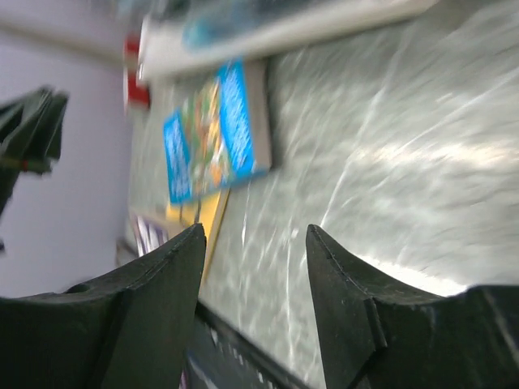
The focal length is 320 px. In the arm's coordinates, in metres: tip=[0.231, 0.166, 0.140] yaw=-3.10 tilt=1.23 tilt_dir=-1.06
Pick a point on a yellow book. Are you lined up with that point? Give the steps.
Yellow book: pixel (206, 211)
Spot straight below the gripper: (403, 232)
Gap right in the image ≈ -0.264 m
Gap up in the image ≈ 0.029 m
Image right, in the arm's axes = (cos(yaw), sin(yaw)) = (cos(-3.10), sin(-3.10)) = (-0.999, -0.042)
Image up, in the arm's axes = (-sin(yaw), cos(yaw)) = (0.042, -0.999)
Move = gap right × image right + gap up × image up = -0.264 × (-0.999, -0.042) + 0.029 × (0.042, -0.999) = (0.265, -0.018) m
New position = tip + move = (0.231, 0.166) + (0.265, -0.018) = (0.496, 0.148) m
Distance to move = √(0.265² + (-0.018)²) = 0.266 m
Lined up (within 0.02 m)? 0.266 ≥ 0.02, so no
